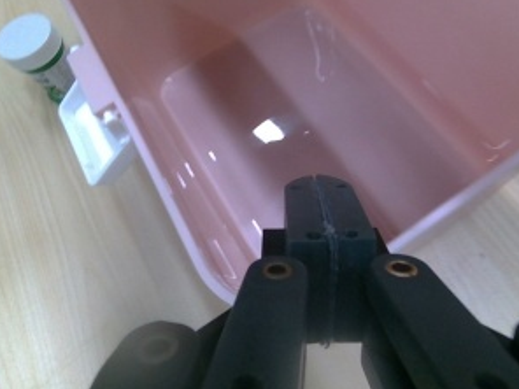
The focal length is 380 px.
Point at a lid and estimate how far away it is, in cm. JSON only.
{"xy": [27, 41], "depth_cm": 25.5}
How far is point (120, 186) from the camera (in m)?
0.265
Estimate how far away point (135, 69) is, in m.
0.262
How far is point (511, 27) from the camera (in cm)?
18.2
